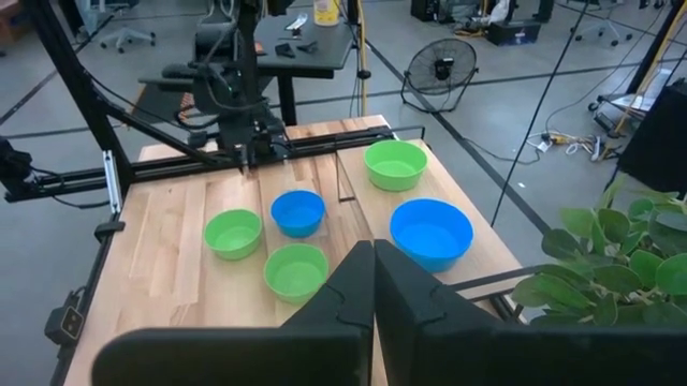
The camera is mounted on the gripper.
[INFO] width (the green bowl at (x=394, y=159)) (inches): 4.5
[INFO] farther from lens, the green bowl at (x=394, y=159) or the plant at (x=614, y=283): green bowl
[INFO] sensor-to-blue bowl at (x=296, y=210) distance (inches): 32.3
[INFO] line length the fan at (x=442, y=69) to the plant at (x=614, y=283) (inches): 113.5
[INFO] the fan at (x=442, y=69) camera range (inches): 111.1
